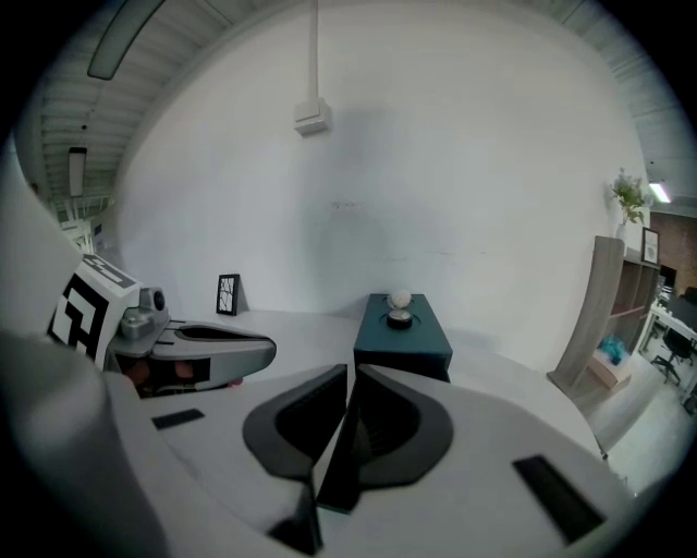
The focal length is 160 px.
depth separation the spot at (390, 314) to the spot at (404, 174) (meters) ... 0.05
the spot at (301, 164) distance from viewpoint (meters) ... 0.39
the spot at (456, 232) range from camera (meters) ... 0.36
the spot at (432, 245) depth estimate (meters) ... 0.38
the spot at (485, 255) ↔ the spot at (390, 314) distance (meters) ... 0.31
